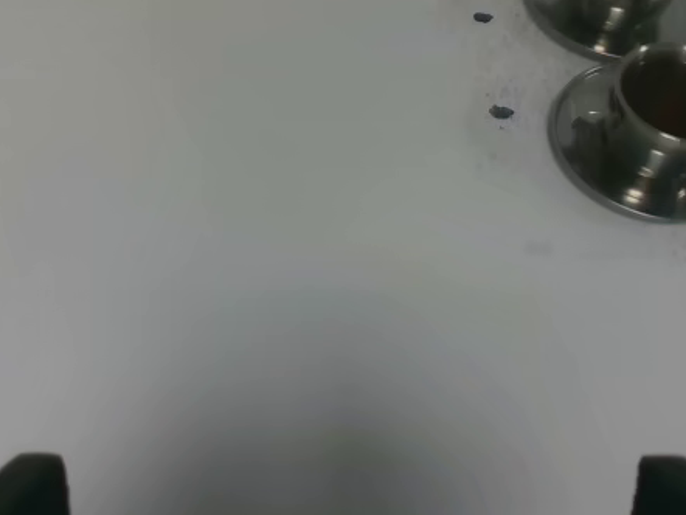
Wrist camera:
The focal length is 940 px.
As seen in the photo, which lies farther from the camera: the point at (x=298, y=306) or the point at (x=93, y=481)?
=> point at (x=298, y=306)
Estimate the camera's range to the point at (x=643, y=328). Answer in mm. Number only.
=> 385
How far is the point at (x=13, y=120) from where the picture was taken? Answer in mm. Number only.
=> 418
